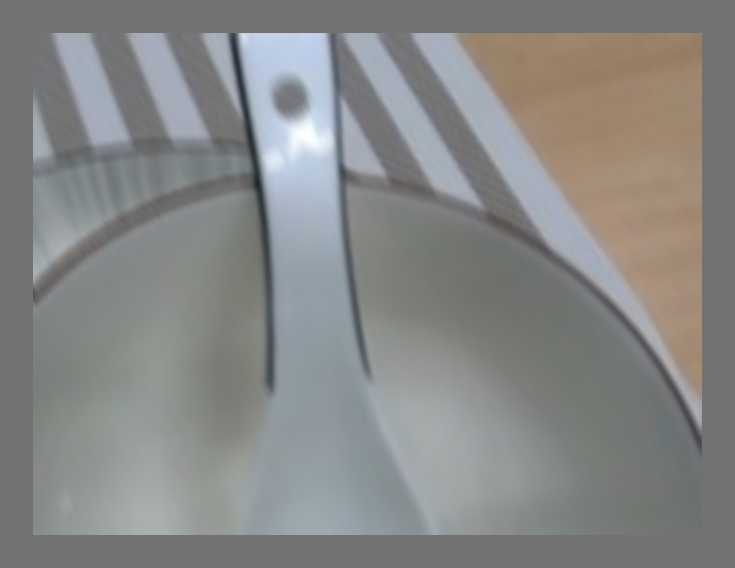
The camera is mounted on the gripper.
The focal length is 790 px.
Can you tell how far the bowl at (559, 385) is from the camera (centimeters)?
13.9 cm

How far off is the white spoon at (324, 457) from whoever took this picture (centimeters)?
14.1 cm

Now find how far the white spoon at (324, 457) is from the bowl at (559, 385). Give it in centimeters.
4.4 cm

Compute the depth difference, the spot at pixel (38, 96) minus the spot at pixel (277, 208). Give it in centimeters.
10.1 cm

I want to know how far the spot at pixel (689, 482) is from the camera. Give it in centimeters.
12.3 cm

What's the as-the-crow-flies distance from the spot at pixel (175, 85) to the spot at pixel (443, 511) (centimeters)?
16.3 cm

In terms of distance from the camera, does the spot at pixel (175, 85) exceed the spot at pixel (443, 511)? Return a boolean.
true

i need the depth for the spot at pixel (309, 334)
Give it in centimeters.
13.9 cm

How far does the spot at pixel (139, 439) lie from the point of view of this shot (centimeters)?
14.3 cm

